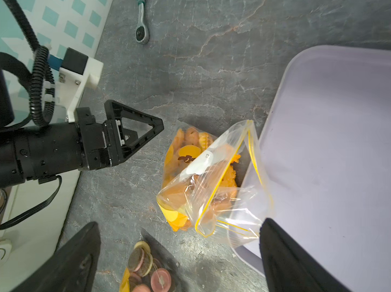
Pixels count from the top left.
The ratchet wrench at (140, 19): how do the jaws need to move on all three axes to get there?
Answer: Left by 7.9 centimeters; up by 11.8 centimeters; forward by 37.3 centimeters
